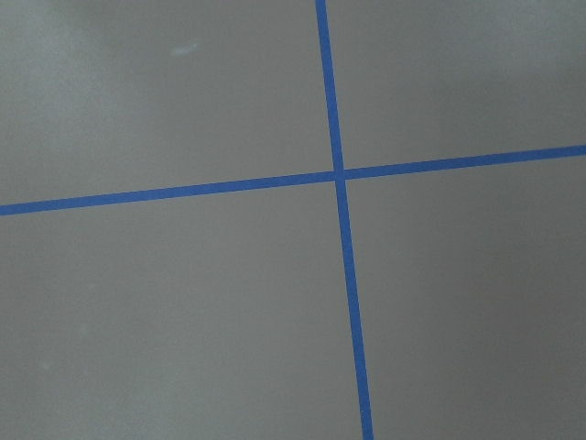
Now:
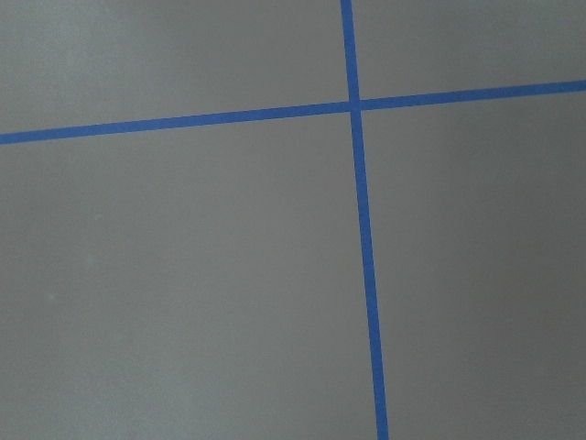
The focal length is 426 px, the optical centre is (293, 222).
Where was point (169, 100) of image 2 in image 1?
[161, 171]
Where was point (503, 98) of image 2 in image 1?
[478, 166]
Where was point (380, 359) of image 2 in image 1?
[370, 420]
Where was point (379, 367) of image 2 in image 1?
[369, 427]
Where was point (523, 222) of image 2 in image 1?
[501, 283]
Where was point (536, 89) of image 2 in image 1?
[508, 157]
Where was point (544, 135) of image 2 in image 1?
[518, 200]
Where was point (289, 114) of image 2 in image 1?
[277, 183]
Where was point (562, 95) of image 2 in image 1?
[533, 163]
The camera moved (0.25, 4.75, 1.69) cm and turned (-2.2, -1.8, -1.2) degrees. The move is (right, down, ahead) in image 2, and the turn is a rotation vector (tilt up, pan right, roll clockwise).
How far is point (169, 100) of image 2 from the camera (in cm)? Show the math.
Match in image 1: (161, 171)
Lens distortion: small
Corrected for the turn = (161, 171) rotated by (2.2, 1.8, 1.2) degrees = (176, 152)
Shift in y = 152 - 100 = 52 px
Pixels from centre = 152 - 222 = -70 px
Depth = (focal length · move down - pixels from centre · move ahead) / shift = (426 · 4.75 - (-70) · 1.69) / 52 = (2023.5 - (-118.3)) / 52 = 2141.8 / 52 = 41.2 cm
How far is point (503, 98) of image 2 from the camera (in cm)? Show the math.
Match in image 1: (478, 166)
Lens distortion: small
Corrected for the turn = (478, 166) rotated by (2.2, 1.8, 1.2) degrees = (497, 152)
Shift in y = 152 - 98 = 54 px
Pixels from centre = 152 - 222 = -70 px
Depth = (focal length · move down - pixels from centre · move ahead) / shift = (426 · 4.75 - (-70) · 1.69) / 54 = (2023.5 - (-118.3)) / 54 = 2141.8 / 54 = 39.7 cm
